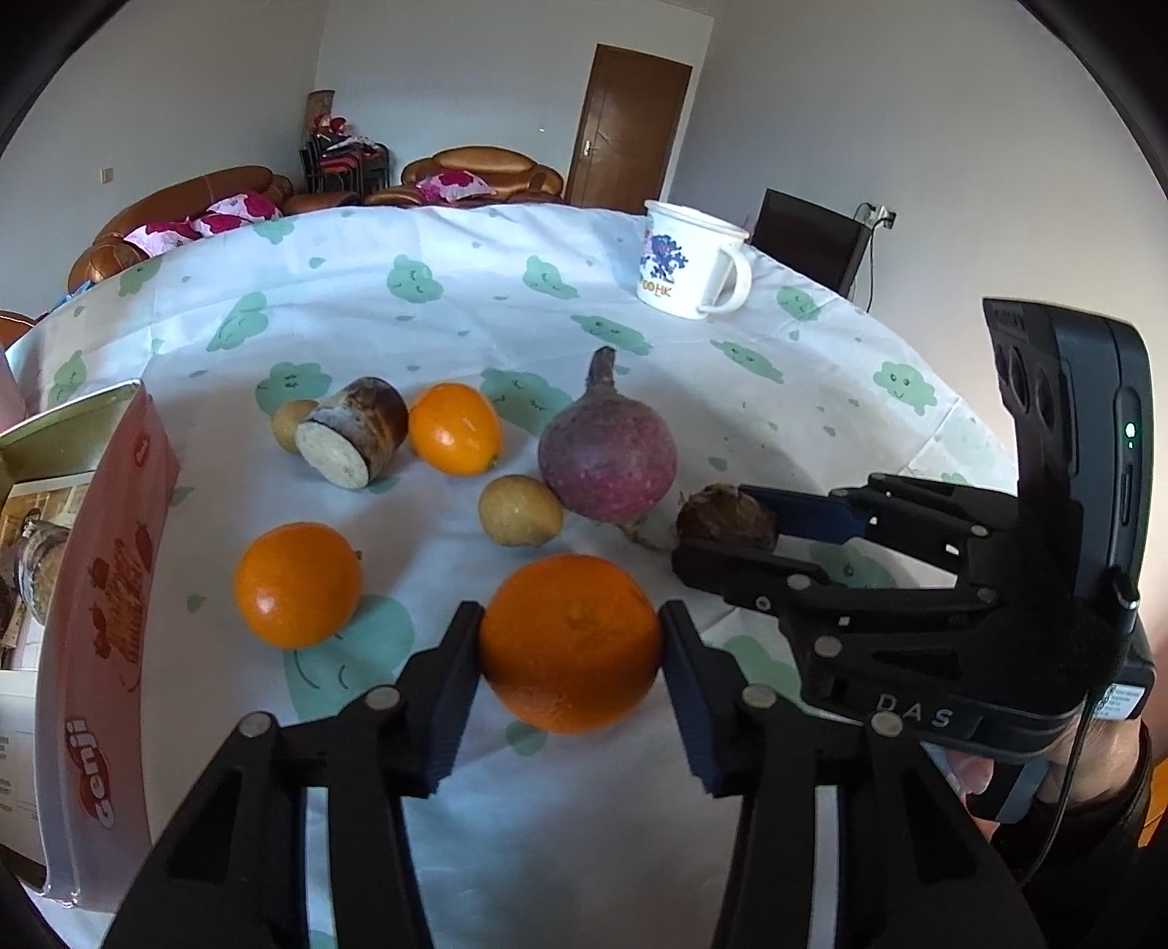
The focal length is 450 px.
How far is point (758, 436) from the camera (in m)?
0.245
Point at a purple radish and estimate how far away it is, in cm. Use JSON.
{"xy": [606, 452], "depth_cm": 14.5}
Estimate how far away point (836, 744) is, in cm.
6.3
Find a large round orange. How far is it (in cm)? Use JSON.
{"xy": [569, 637], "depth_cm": 9.4}
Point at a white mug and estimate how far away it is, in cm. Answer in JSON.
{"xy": [691, 252], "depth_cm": 32.8}
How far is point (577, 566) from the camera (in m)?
0.109
